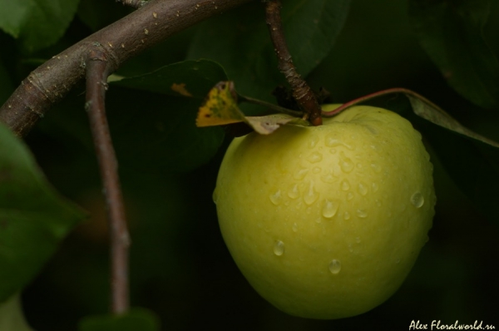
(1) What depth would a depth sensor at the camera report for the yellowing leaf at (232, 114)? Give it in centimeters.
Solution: About 32.0 centimetres.
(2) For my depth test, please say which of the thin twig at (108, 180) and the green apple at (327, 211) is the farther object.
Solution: The green apple.
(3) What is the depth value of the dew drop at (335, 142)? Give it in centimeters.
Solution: About 33.0 centimetres.
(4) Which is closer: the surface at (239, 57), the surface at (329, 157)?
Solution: The surface at (329, 157).
